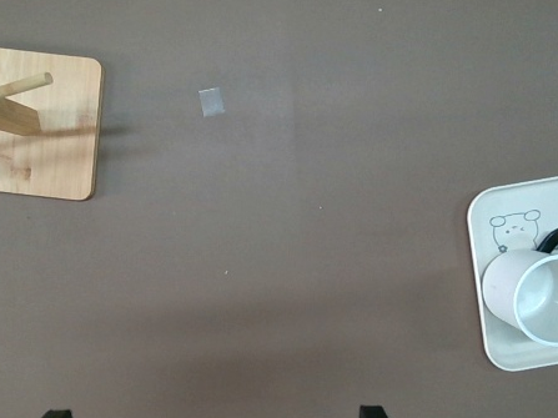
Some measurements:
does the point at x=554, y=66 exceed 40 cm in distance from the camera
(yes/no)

yes

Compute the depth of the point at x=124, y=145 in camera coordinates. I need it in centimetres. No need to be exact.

approximately 55 cm

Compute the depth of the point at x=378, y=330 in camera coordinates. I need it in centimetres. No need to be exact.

approximately 57 cm

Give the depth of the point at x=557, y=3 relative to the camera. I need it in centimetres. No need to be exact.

approximately 57 cm

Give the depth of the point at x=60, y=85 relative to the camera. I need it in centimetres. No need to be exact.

approximately 53 cm

